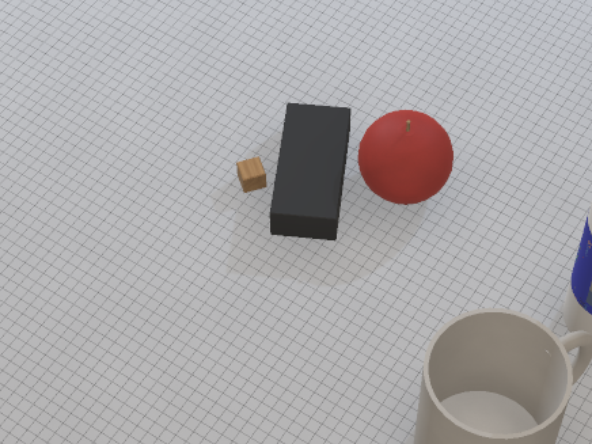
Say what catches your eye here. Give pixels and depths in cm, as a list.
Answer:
- mug (497,395): 99.4 cm
- block (310,171): 107.0 cm
- cube (251,174): 108.3 cm

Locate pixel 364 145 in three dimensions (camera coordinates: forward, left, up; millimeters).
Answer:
(1059, -49, 55)

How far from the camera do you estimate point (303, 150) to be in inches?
42.58

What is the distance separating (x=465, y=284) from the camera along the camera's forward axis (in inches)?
41.27

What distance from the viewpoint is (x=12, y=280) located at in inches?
41.51

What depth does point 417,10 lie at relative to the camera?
119.5cm

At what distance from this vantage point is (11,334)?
102.9cm

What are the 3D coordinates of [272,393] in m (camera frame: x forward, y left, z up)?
(1.001, 0.016, -0.117)

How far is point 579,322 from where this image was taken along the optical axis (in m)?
1.006

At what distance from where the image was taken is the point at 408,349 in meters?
1.019

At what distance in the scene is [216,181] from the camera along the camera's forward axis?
3.614 ft
